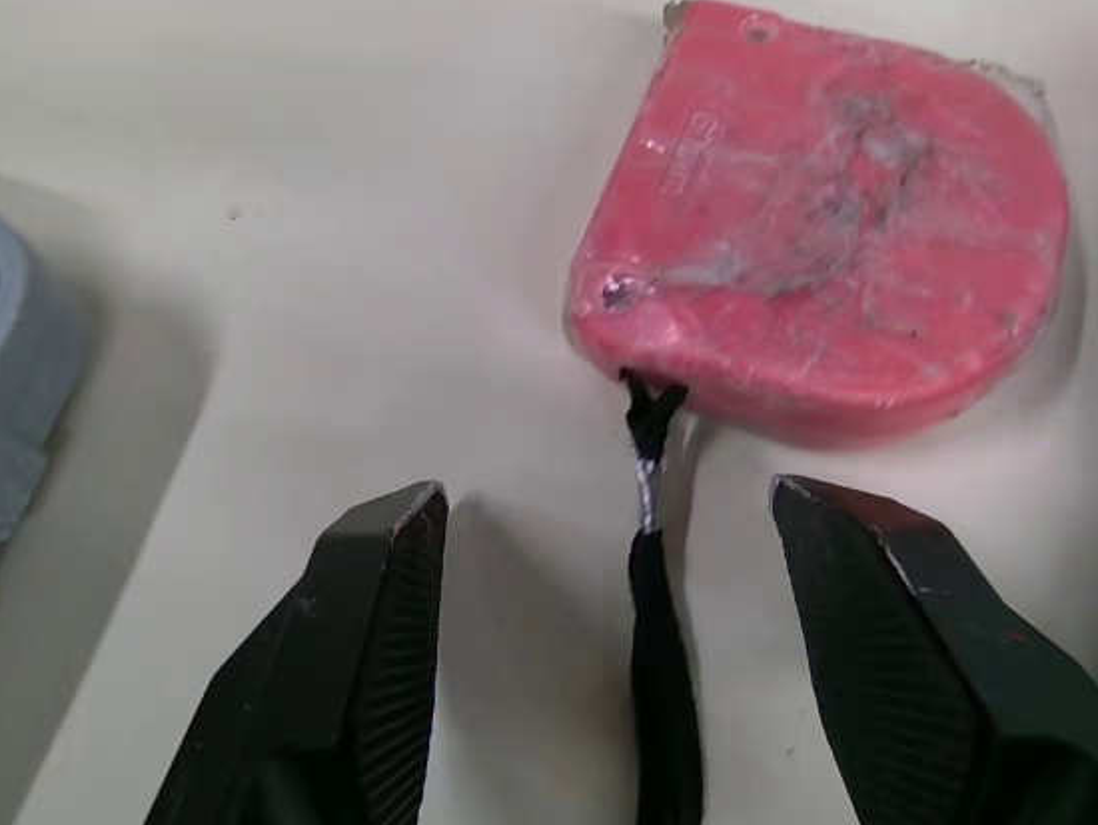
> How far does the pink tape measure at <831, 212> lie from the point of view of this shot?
10.1cm
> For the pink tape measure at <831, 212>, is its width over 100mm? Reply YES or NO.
NO
